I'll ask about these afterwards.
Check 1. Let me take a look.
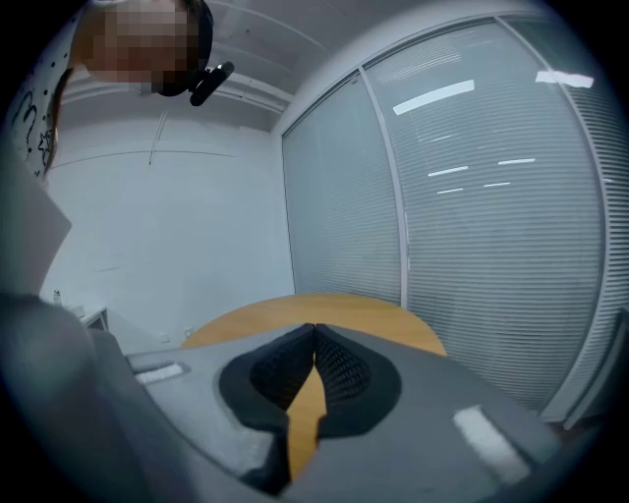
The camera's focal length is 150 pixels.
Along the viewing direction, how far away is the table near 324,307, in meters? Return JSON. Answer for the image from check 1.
{"estimate_m": 0.792}
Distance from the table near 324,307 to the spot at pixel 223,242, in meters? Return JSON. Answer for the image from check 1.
{"estimate_m": 1.198}
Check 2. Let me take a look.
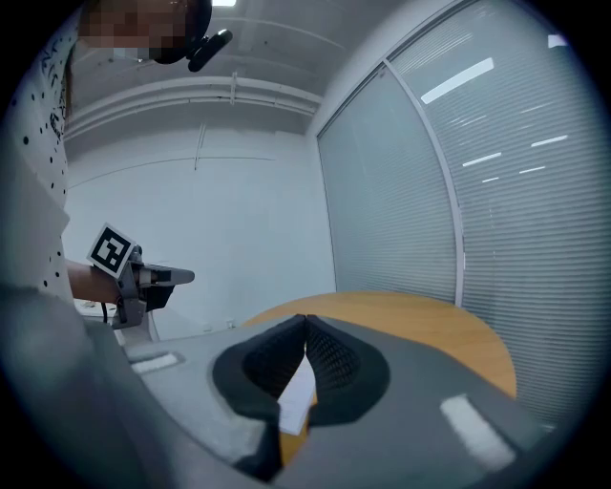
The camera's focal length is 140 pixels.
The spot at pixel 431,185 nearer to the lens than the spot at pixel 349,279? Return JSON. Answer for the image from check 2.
{"estimate": true}
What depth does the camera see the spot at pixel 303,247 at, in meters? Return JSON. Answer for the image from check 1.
{"estimate_m": 1.380}
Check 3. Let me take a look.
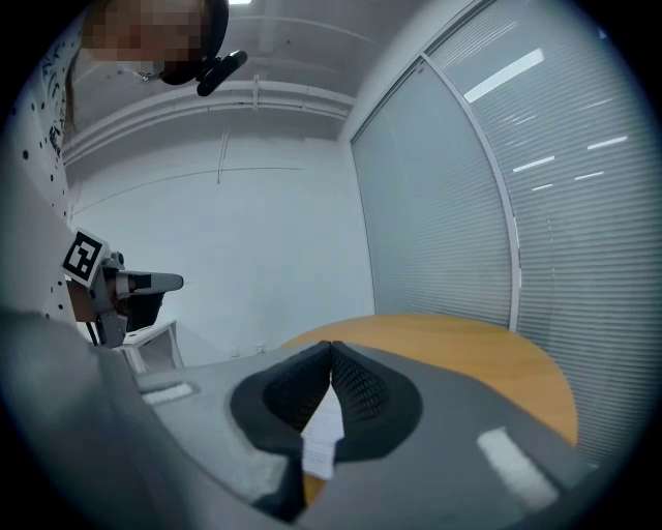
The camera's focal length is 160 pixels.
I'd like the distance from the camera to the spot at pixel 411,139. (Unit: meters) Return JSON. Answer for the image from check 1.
{"estimate_m": 0.601}
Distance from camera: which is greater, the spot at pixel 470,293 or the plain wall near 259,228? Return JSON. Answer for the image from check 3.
{"estimate": "plain wall near 259,228"}
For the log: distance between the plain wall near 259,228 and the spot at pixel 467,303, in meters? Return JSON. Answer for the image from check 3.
{"estimate_m": 1.686}
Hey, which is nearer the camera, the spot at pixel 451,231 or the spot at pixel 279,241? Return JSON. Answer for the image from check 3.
{"estimate": "spot at pixel 451,231"}
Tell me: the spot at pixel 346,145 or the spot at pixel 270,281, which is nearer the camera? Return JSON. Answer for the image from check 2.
{"estimate": "spot at pixel 346,145"}
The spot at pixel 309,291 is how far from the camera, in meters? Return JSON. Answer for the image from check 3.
{"estimate_m": 1.517}
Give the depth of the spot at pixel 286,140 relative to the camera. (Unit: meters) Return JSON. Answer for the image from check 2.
{"estimate_m": 1.695}
